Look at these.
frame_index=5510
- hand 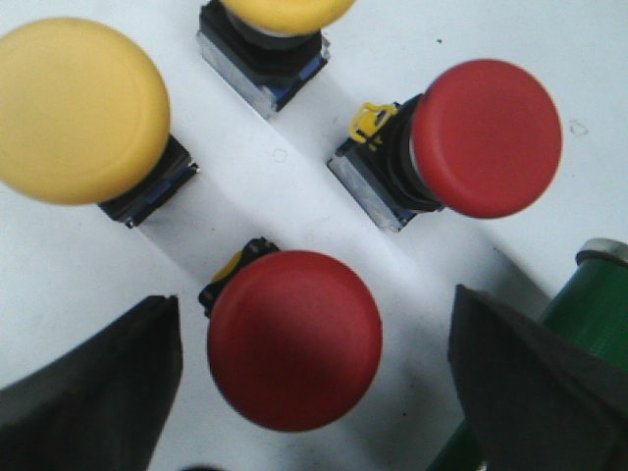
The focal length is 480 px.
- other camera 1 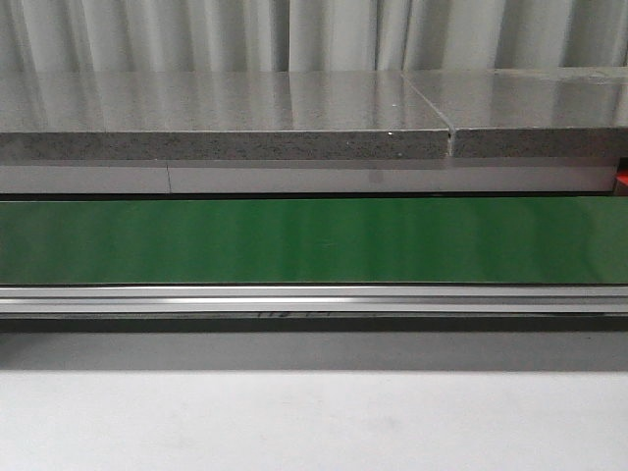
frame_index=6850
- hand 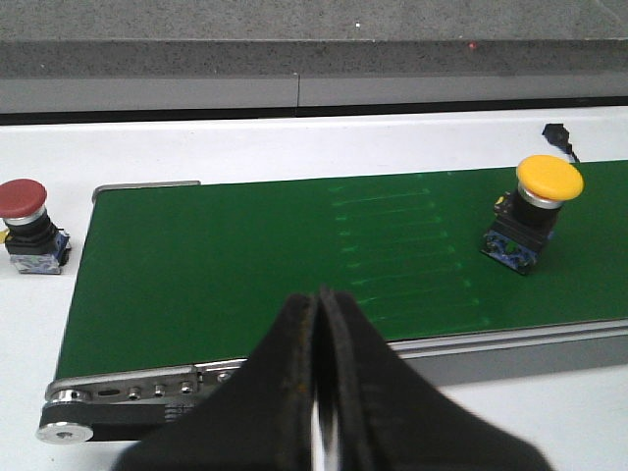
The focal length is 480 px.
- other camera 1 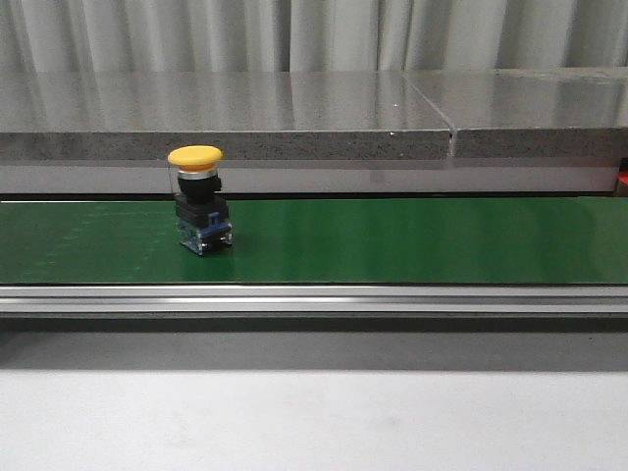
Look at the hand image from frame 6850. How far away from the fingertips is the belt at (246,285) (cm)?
21

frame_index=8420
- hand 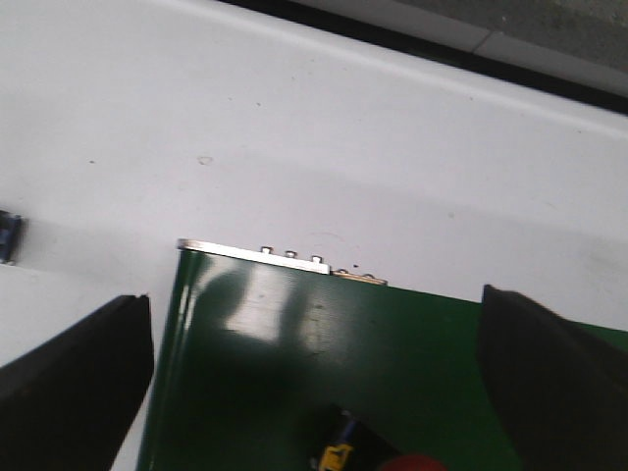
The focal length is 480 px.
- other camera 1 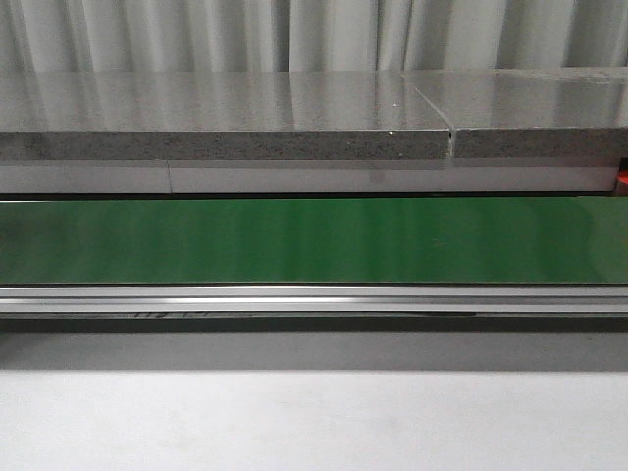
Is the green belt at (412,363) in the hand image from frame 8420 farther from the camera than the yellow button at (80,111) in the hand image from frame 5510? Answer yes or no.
yes

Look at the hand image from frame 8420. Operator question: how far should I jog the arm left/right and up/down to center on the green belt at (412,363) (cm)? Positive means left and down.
[-5, +9]

